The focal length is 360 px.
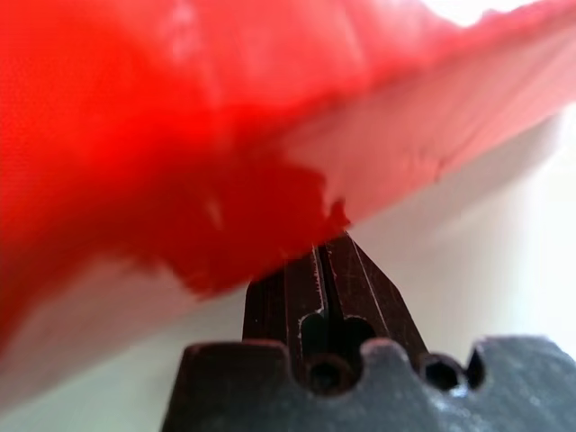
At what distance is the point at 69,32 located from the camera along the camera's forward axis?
2.47 inches

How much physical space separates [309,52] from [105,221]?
0.174 ft

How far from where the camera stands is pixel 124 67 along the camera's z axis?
64 millimetres

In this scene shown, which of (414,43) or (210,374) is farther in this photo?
(414,43)

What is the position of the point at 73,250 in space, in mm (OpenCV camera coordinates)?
(-41, 7, 68)

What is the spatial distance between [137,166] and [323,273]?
0.144ft

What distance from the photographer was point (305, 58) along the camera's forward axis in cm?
7.4

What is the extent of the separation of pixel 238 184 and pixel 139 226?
0.073 ft

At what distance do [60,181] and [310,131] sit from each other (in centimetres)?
4.8

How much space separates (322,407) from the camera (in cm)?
4.7

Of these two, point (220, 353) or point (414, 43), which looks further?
point (414, 43)

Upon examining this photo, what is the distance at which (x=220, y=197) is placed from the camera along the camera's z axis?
7.7 centimetres

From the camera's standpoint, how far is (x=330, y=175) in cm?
9.3

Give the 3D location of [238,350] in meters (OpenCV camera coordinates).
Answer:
(-0.007, 0.021, 0.056)

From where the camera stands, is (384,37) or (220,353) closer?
(220,353)

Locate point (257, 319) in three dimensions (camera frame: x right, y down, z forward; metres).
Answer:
(-0.005, 0.021, 0.071)

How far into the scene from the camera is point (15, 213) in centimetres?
6.4

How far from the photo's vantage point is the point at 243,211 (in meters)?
0.086

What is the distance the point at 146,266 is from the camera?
0.087 meters

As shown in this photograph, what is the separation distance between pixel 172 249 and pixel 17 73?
0.046m
